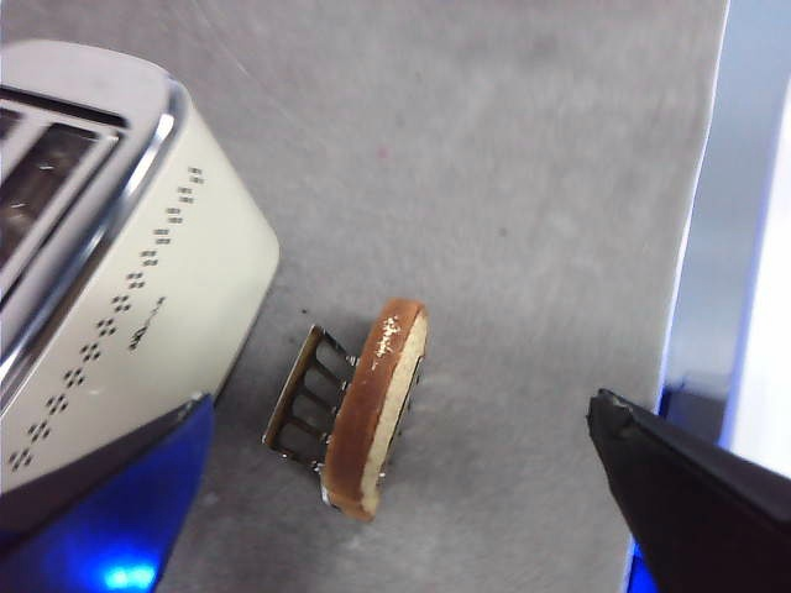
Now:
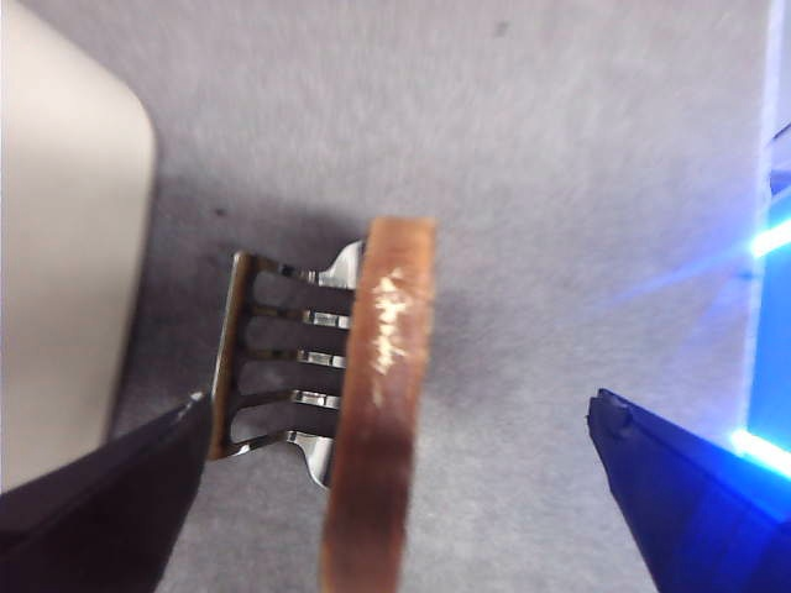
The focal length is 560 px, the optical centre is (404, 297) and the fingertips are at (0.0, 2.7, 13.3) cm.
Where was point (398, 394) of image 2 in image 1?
[384, 366]
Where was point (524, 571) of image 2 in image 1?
out of view
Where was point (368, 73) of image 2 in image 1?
[417, 245]
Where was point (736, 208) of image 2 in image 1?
[641, 364]
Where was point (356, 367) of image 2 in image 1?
[366, 352]
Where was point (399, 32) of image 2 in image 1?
[440, 225]
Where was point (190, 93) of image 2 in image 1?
[306, 239]
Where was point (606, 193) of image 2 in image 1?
[555, 339]
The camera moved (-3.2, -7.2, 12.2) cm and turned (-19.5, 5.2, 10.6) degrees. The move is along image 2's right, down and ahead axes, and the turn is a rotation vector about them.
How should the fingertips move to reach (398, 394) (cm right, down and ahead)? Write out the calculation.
In image 1: (384, 366)
Lens distortion: small
With the camera's turn undone = (384, 366) rotated by (19.5, -5.2, -10.6) degrees = (327, 181)
Parallax in y = 181 − 394 = -213 px
Pixels from centre = 181 − 297 = -116 px
Depth = (focal length × move down − pixels from centre × move ahead) ÷ parallax = (560 × (-7.2) − (-116) × 12.2) ÷ (-213) = (-4032 − (-1415.2)) ÷ (-213) = -2616.8 ÷ (-213) = 12.3 cm
Right of the camera = (x − centre x) × depth ÷ focal length = (398 − 404) × 12.3 ÷ 560 = -0.1 cm
Down from the camera = (y − centre y) × depth ÷ focal length = (394 − 297) × 12.3 ÷ 560 = 2.1 cm
Offset = (right, down, depth) − fingertips = (-0.1, 2.1, 12.3) − (0.0, 2.7, 13.3) = (-0.1, -0.6, -1.0) cm
Between the fingers? yes
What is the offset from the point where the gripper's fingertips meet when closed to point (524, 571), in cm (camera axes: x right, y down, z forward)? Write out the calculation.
In image 1: out of view, so can't triangulate
Depth by eye ≈ 25.5 cm
Right of the camera = (x − centre x) × depth ÷ focal length = (524 − 404) × 25.5 ÷ 560 = 5.5 cm
Down from the camera = (y − centre y) × depth ÷ focal length = (571 − 297) × 25.5 ÷ 560 = 12.5 cm
Offset = (right, down, depth) − fingertips = (5.5, 12.5, 25.5) − (0.0, 2.7, 13.3) = (5.5, 9.8, 12.2) cm
Between the fingers? no
